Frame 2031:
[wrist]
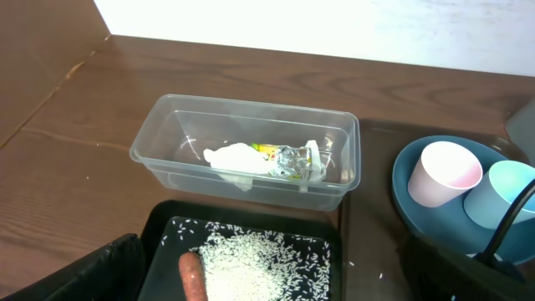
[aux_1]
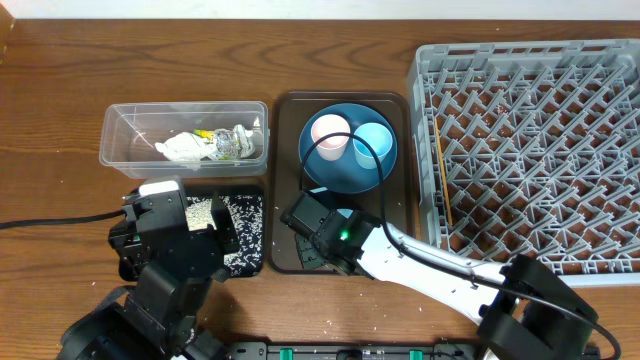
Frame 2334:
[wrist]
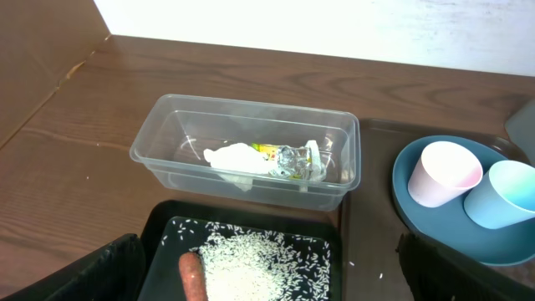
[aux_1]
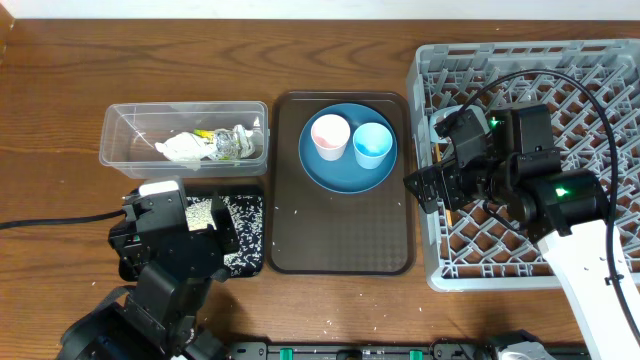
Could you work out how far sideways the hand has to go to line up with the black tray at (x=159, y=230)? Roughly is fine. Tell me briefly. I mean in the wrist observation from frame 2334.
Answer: Roughly 16 centimetres left for the black tray at (x=159, y=230).
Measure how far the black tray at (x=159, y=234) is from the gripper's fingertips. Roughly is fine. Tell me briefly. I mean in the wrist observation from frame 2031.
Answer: roughly 35 centimetres
